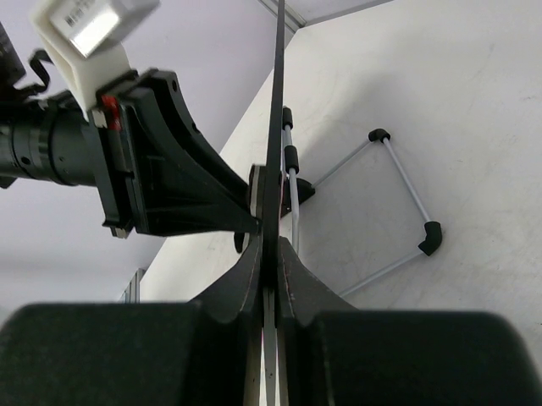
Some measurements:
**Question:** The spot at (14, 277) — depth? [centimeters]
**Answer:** 75.5 cm.

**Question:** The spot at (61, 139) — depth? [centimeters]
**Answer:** 20.5 cm.

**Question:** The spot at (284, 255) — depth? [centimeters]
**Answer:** 11.8 cm.

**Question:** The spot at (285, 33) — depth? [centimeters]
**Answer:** 76.4 cm.

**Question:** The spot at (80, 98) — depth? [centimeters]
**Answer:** 17.4 cm.

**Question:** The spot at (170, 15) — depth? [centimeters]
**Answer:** 67.7 cm.

